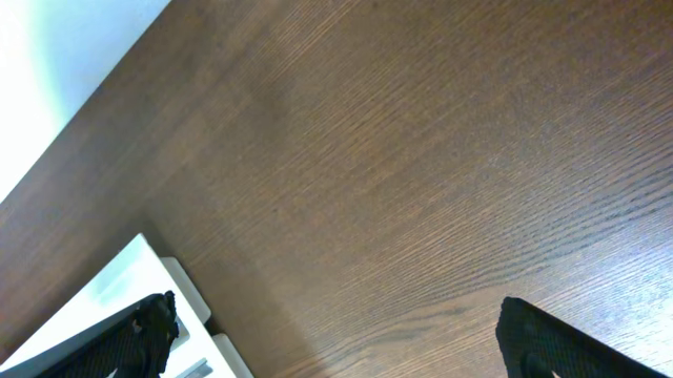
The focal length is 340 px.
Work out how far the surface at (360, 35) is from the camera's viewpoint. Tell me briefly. Roughly 11.9 in.
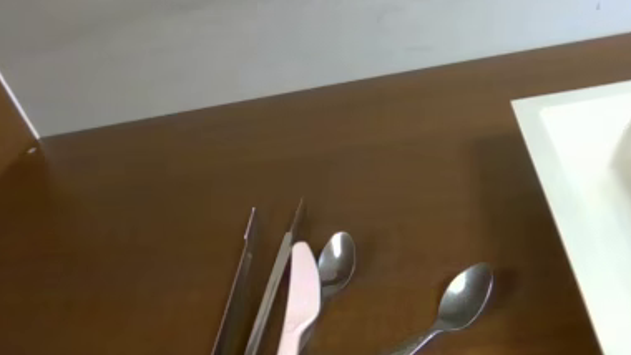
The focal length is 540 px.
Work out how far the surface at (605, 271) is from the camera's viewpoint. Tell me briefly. Roughly 9.4 in.
